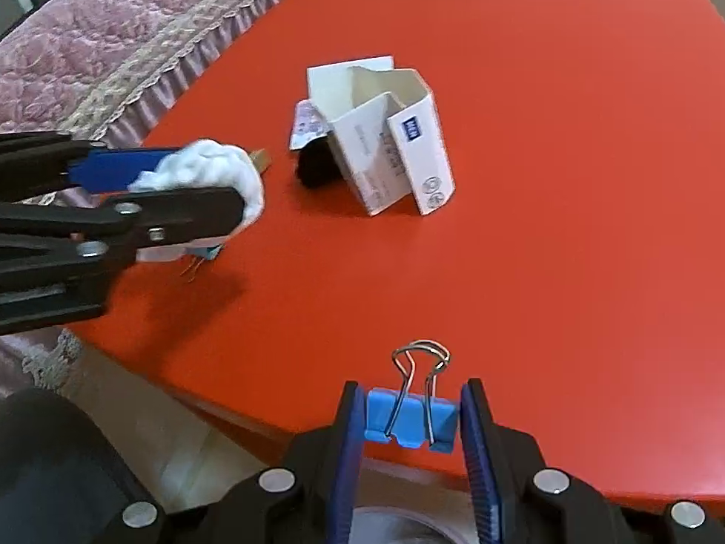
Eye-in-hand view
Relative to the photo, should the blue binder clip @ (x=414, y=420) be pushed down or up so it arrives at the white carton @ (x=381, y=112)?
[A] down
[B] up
[B] up
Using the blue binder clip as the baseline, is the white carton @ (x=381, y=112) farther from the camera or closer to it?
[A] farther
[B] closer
[A] farther
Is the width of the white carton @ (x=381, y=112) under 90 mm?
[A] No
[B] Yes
[B] Yes
